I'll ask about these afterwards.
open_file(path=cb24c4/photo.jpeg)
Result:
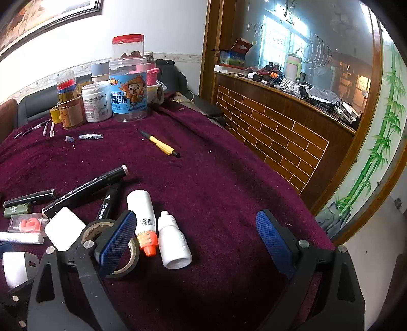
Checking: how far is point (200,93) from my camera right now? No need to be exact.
I'd say 149 cm.
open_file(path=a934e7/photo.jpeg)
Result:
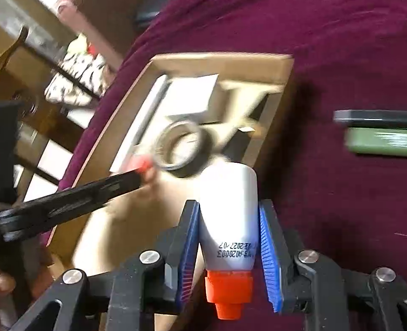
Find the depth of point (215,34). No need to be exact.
Estimated at 33 cm.
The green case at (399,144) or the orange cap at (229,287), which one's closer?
the orange cap
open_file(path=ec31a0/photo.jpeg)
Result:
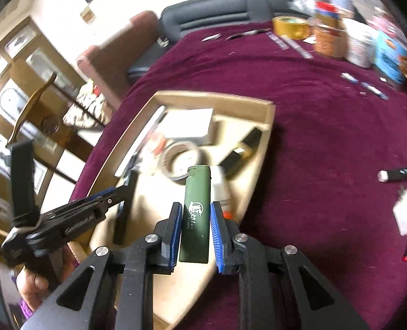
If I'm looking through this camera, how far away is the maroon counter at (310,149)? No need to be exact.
It's roughly 17 cm from the lens.
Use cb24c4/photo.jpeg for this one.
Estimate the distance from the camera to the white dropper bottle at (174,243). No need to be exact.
About 12 cm from the camera.
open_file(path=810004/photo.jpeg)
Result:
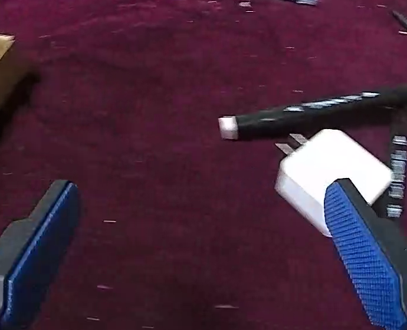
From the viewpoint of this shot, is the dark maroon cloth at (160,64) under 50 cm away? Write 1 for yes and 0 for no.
1
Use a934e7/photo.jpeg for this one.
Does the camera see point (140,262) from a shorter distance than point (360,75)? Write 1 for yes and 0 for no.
1
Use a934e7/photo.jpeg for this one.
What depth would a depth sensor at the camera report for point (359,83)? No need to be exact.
The depth is 19 cm.
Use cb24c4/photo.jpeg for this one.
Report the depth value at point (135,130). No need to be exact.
About 32 cm.
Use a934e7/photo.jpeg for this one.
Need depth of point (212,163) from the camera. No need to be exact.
Around 23 cm.
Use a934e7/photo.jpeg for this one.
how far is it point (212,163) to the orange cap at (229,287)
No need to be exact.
That's roughly 14 cm.
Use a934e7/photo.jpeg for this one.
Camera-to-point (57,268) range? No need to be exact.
26 cm.
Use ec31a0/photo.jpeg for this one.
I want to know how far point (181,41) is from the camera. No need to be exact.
Point (181,41) sits about 46 cm away.
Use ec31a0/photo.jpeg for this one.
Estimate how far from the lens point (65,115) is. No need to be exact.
Point (65,115) sits about 171 cm away.
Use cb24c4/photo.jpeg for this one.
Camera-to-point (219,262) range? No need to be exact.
The depth is 13 cm.
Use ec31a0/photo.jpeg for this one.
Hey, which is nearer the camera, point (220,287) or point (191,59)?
That's point (220,287).
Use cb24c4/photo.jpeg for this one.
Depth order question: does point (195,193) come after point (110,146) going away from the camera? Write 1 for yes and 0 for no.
0
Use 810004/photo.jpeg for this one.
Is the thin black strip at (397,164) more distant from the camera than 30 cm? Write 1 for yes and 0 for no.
0
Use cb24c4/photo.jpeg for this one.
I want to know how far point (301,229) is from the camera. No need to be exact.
The depth is 15 cm.
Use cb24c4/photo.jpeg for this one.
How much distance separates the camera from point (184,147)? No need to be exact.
It's about 29 cm away.
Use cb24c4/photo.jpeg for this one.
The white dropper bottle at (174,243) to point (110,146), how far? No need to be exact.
23 cm or so.
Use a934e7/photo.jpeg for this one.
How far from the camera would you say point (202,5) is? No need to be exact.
That's 39 cm.
